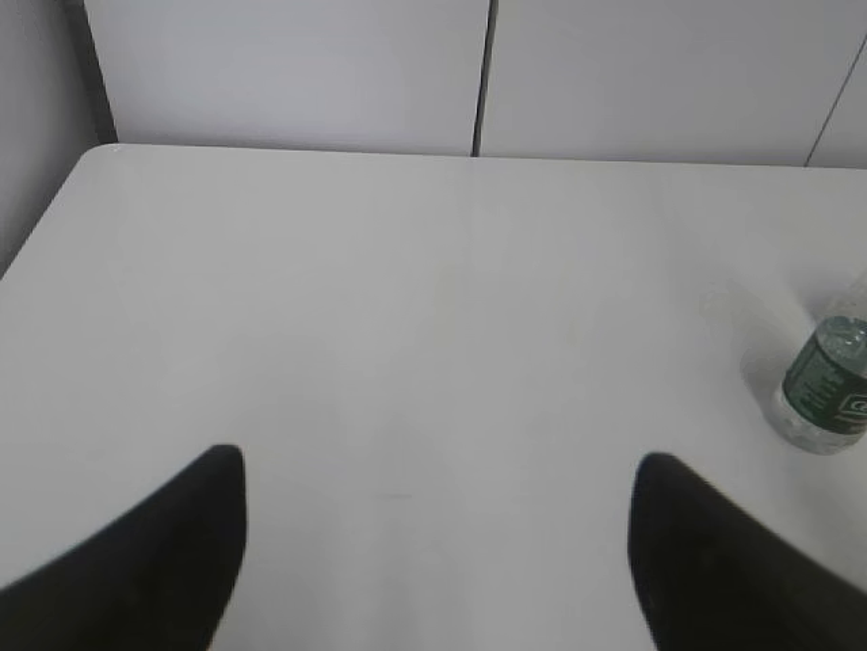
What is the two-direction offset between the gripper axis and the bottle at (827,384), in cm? 24.4 cm right / 12.7 cm down
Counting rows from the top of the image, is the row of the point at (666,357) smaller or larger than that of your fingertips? smaller
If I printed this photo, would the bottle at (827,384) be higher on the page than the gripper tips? yes
